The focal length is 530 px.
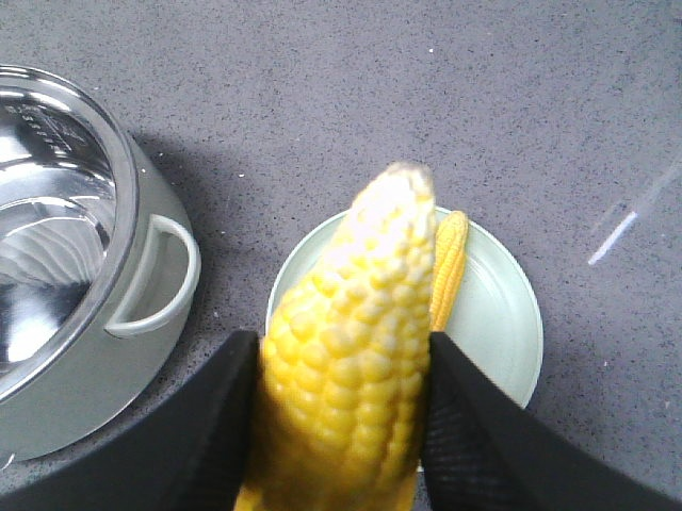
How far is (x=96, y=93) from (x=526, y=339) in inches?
17.57

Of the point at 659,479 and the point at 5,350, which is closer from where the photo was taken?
the point at 659,479

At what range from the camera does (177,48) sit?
533 mm

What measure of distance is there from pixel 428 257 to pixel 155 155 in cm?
41.7

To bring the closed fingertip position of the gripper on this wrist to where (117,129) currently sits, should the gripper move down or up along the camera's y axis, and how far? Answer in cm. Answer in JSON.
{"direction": "up", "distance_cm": 9.8}

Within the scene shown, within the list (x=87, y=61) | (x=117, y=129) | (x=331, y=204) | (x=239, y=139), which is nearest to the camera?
(x=117, y=129)

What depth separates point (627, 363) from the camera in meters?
0.38

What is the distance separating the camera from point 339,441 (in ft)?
0.33

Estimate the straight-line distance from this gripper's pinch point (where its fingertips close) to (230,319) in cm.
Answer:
29.8

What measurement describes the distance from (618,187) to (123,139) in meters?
0.38

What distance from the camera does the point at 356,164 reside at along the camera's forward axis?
0.46 meters

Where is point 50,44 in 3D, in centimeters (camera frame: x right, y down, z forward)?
(-30.0, -20.2, 54.7)

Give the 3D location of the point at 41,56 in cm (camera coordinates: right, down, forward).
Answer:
(-30.6, -18.6, 54.0)

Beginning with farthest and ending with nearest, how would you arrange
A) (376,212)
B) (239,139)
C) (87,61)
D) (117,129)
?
(87,61) → (239,139) → (117,129) → (376,212)

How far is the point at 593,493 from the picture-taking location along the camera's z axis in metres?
0.06

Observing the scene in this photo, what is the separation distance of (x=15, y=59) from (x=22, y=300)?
0.28 meters

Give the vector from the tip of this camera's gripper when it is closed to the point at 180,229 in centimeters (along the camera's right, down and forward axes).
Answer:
(-9.3, -3.6, 18.4)

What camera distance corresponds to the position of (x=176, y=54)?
1.735 ft

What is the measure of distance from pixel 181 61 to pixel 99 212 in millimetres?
192

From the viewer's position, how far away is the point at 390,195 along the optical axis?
0.11 meters

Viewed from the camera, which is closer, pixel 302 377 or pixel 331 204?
pixel 302 377

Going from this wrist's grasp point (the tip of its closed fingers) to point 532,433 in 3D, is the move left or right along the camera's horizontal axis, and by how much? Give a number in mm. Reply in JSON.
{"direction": "right", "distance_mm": 28}

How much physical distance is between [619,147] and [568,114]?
5.1cm

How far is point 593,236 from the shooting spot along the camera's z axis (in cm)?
41.8

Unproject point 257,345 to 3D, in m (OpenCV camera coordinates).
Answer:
(-0.018, 0.022, 0.110)

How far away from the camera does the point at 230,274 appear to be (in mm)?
420
